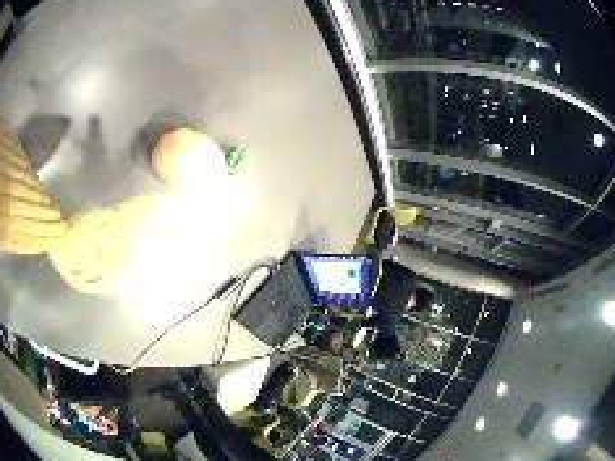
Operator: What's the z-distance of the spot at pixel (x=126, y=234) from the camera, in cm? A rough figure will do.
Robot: 23 cm.
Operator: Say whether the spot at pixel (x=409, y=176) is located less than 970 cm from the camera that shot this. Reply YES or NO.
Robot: YES
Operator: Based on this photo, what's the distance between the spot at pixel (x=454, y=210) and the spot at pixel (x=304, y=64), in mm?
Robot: About 3643 mm apart.
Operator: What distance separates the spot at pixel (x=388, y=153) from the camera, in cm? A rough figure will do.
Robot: Depth: 243 cm.
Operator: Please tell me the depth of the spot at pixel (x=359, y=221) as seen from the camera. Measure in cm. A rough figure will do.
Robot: Around 103 cm.
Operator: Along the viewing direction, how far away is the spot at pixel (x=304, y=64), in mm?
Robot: It's 391 mm away.
